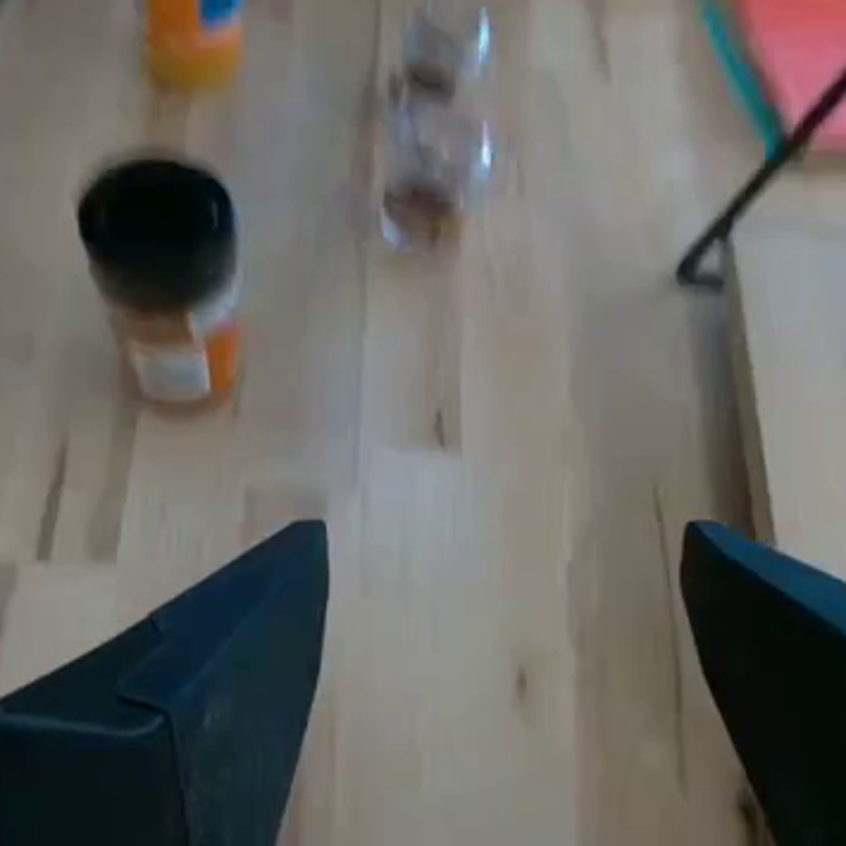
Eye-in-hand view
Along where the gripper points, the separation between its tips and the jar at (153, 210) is 5 in.
